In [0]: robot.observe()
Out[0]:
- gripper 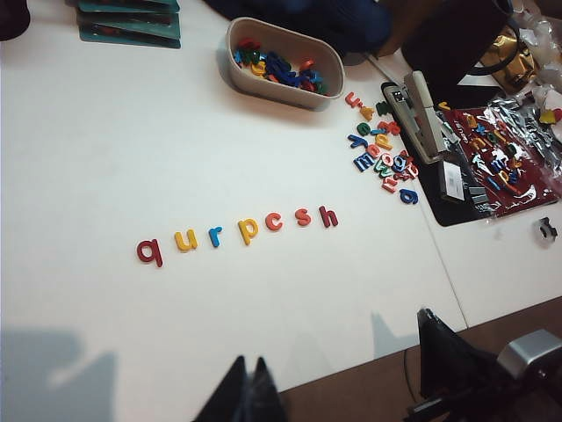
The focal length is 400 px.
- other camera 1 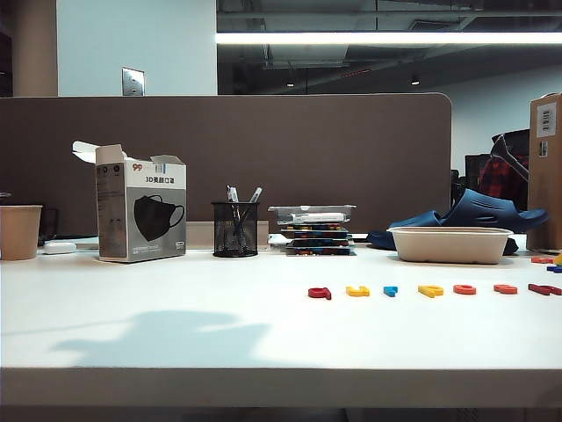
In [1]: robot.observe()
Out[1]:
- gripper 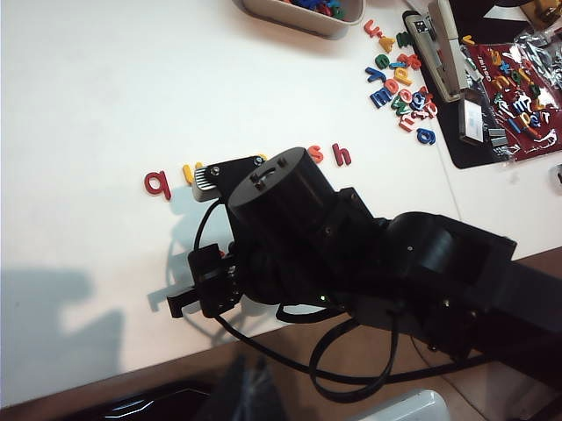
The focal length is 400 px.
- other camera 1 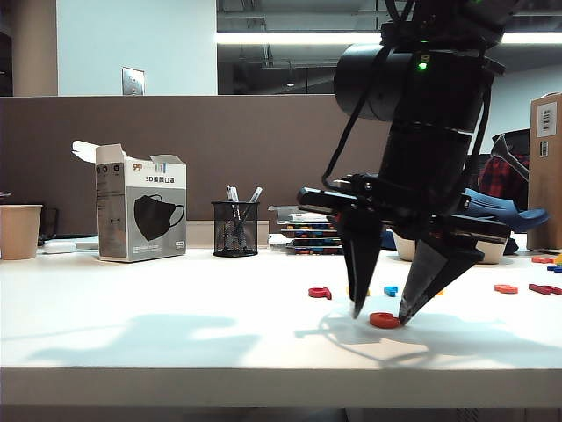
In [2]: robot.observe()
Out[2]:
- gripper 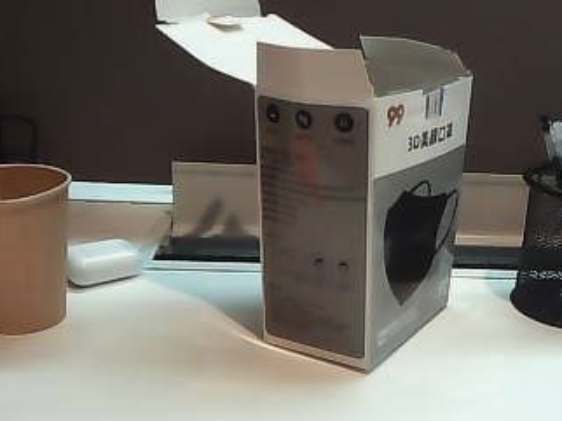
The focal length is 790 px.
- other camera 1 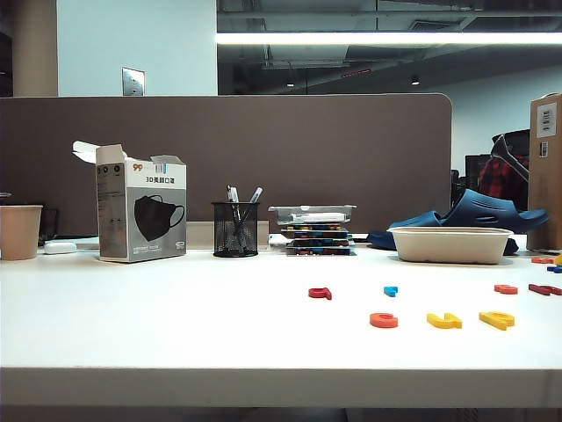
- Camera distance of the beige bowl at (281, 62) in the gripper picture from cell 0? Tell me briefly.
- Roughly 637 millimeters.
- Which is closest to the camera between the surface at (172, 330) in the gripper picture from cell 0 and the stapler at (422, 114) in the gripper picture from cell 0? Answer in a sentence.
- It's the surface at (172, 330) in the gripper picture from cell 0.
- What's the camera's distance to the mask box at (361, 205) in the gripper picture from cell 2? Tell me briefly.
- Maybe 448 millimeters.
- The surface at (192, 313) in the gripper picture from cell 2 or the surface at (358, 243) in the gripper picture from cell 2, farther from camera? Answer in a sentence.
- The surface at (192, 313) in the gripper picture from cell 2 lies farther out.
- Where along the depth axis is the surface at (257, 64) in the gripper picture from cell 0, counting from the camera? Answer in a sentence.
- I'd say 614 millimeters.
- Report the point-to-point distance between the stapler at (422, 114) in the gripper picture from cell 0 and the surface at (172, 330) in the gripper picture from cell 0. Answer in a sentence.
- It comes to 525 millimeters.
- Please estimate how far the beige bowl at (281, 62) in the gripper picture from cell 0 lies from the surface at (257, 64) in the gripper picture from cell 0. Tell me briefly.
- ~45 millimeters
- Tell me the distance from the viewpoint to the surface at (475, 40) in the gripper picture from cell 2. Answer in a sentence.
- The camera is 698 millimeters from the surface at (475, 40) in the gripper picture from cell 2.
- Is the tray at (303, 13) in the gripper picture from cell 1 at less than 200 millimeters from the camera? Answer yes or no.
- No.
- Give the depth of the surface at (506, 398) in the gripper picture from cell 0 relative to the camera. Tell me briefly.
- Around 367 millimeters.
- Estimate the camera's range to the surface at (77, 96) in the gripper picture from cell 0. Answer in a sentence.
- I'd estimate 486 millimeters.
